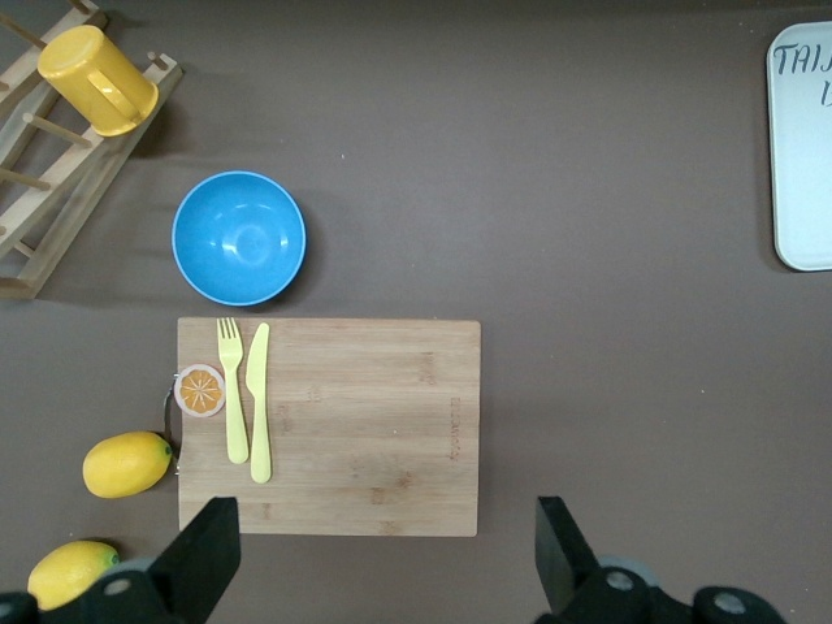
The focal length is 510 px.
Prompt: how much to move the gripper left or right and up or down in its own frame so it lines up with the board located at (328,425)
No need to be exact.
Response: Left by 9 centimetres, then down by 9 centimetres

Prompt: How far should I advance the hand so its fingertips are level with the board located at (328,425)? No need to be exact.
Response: 38 centimetres

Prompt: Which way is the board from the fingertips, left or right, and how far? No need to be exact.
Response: Left by 9 centimetres

